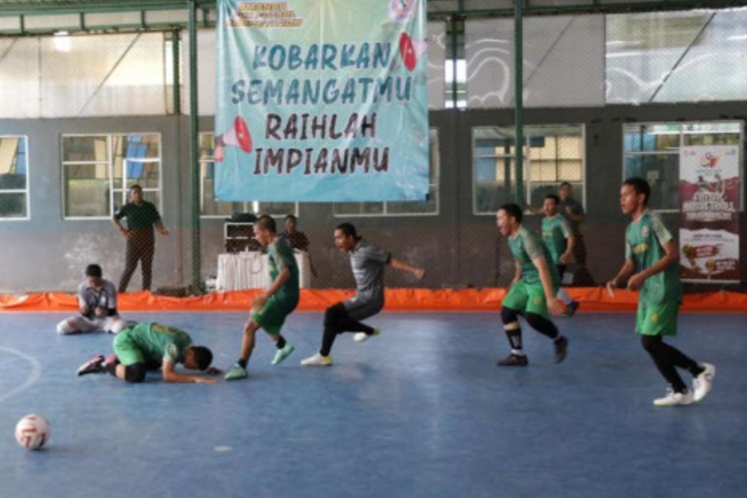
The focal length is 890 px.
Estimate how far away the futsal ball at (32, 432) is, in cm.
598.8
